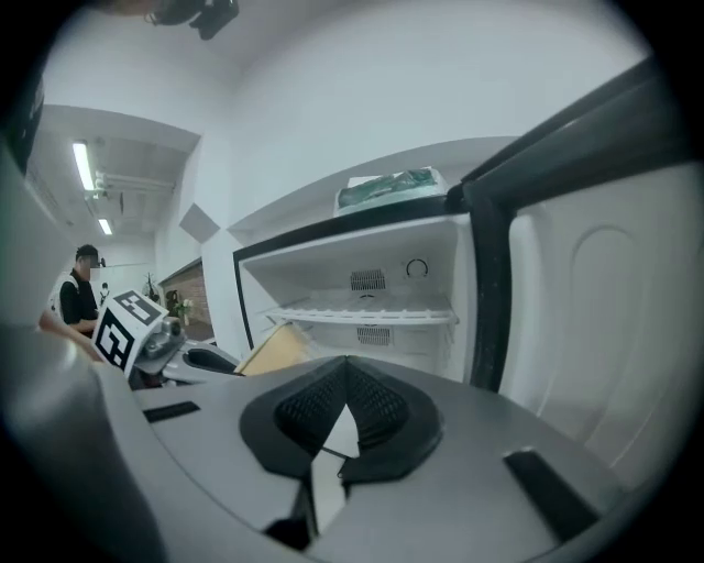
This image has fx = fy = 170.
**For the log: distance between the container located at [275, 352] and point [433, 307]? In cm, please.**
Roughly 23.1 cm.

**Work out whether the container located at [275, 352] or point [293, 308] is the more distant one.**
Point [293, 308].

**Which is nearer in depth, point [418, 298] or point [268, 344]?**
Should be point [268, 344].

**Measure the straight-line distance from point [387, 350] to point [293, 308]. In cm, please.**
That's roughly 26.2 cm.

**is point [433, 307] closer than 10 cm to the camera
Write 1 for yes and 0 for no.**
0

